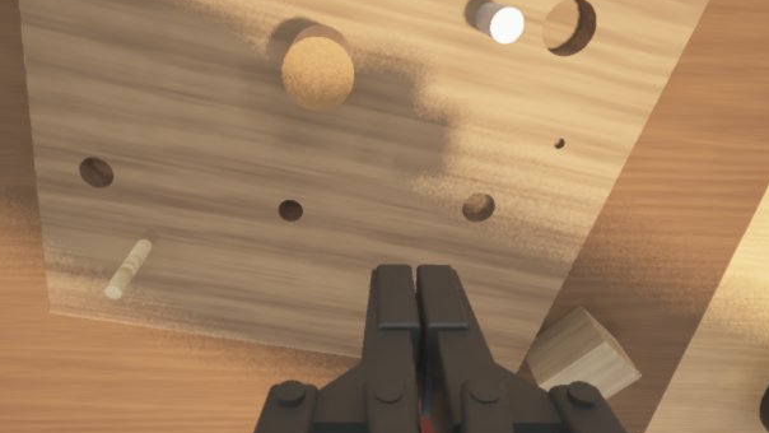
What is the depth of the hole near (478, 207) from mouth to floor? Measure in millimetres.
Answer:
7
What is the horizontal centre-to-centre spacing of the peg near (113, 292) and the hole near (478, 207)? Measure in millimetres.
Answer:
134
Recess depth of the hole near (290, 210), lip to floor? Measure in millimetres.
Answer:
13
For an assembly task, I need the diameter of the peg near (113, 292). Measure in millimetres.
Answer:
6
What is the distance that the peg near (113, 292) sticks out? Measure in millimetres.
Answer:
32
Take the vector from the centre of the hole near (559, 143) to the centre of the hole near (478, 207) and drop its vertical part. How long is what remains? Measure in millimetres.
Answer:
38
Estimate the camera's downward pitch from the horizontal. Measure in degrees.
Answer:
63
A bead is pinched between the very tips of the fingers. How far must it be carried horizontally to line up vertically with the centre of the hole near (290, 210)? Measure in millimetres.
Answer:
39
